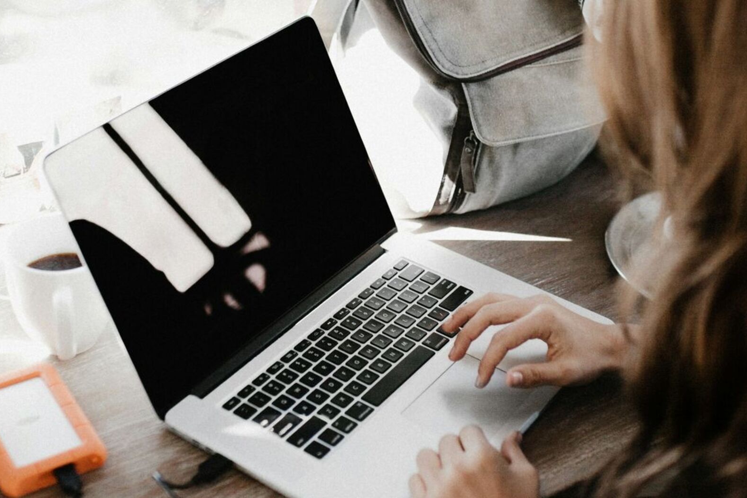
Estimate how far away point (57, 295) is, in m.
0.796
